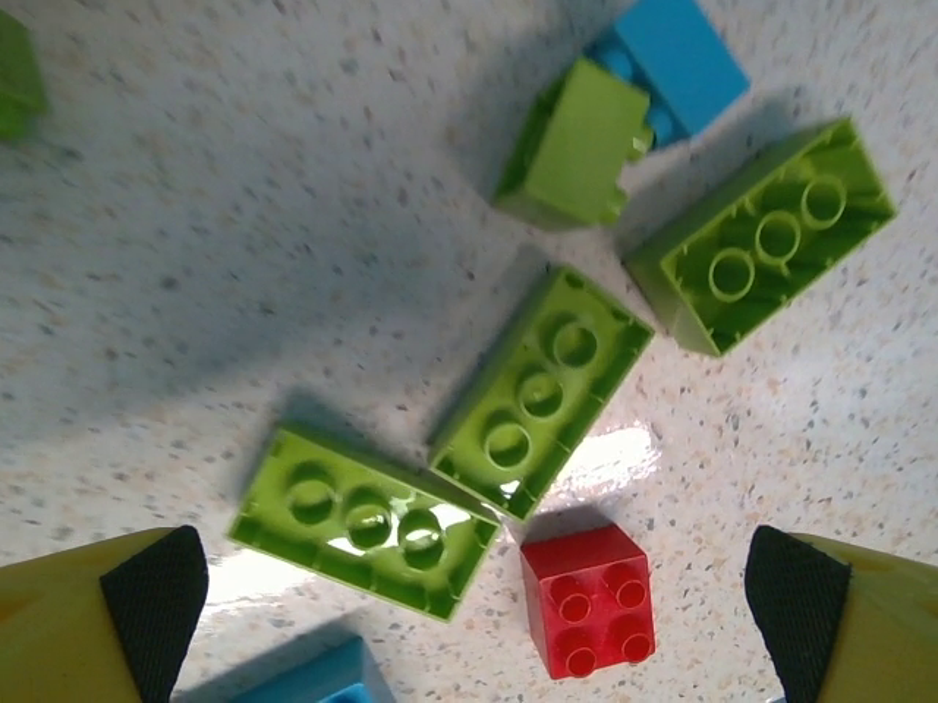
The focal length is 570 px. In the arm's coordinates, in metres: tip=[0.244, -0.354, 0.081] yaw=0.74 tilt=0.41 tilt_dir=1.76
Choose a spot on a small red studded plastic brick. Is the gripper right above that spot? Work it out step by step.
Small red studded plastic brick: pixel (588, 589)
Going straight down, the gripper lands at: (428, 454)
Error right in the image ≈ 0.042 m
Error up in the image ≈ -0.038 m
Image right, in the arm's axes = (cos(yaw), sin(yaw)) = (cos(0.74), sin(0.74)) = (0.738, 0.674)
Image up, in the arm's axes = (-sin(yaw), cos(yaw)) = (-0.674, 0.738)
Move = error right * image right + error up * image up = 0.042 * (0.738, 0.674) + (-0.038) * (-0.674, 0.738) = (0.057, 0.000) m
Goal = tip + move = (0.244, -0.354) + (0.057, 0.000) = (0.301, -0.354) m
Length of the move = sqrt(0.057^2 + 0.000^2) = 0.057 m
Lined up (within 0.02 m)? 0.057 >= 0.02, so no
